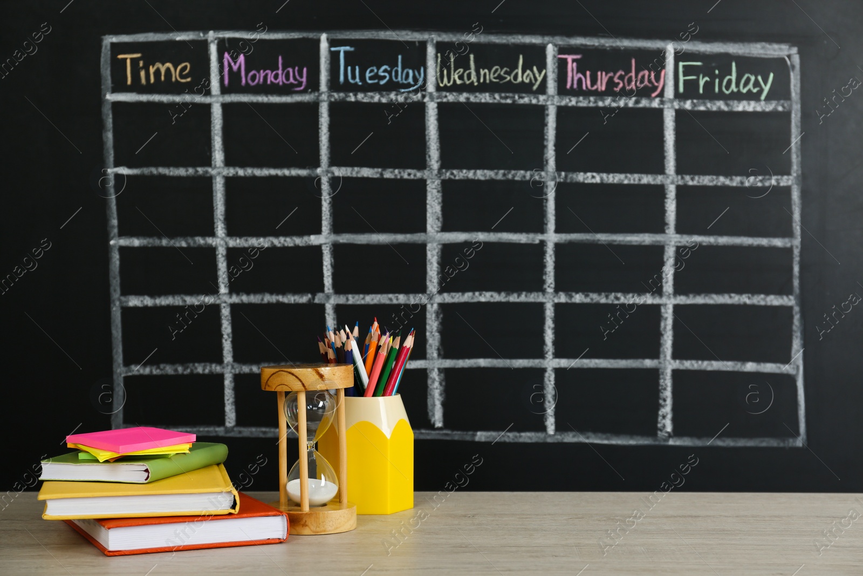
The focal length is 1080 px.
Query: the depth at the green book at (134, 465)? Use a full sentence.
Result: Measured from the camera, the green book at (134, 465) is 0.851m away.
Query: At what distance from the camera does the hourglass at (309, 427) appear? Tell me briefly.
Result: The hourglass at (309, 427) appears at a camera distance of 0.885m.
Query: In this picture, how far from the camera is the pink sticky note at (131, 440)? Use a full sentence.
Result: The camera depth at the pink sticky note at (131, 440) is 0.885m.
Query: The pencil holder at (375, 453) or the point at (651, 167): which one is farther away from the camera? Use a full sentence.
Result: Of the pair the pencil holder at (375, 453) and the point at (651, 167), the one farther out is the point at (651, 167).
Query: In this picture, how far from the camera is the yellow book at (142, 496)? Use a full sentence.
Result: The picture puts the yellow book at (142, 496) at a depth of 0.834m.
